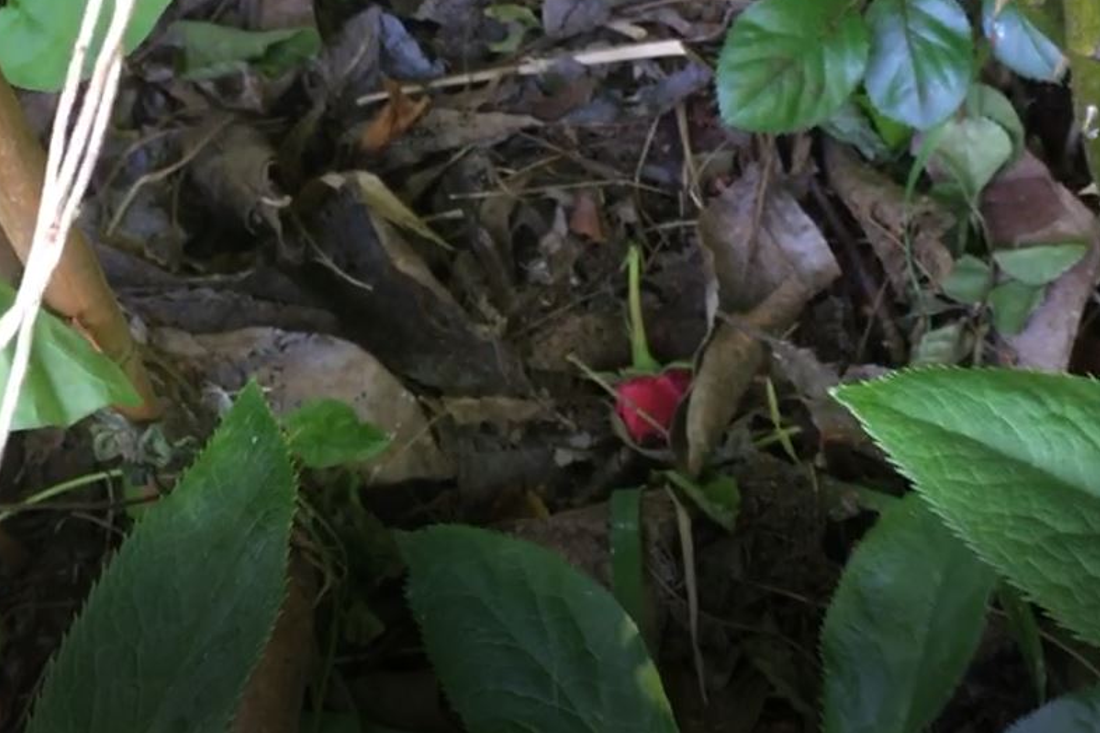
will need to grip the curled dry leaf at <749, 297>, how wide is it
In inches, please. Round it. Number only.
1
distance from camera to the curled dry leaf at <749, 297>, in inches? Round it. Number only.
26
How far away from the viewer does the thin stick at <545, 67> sit, in inches? Round it. Number only.
27
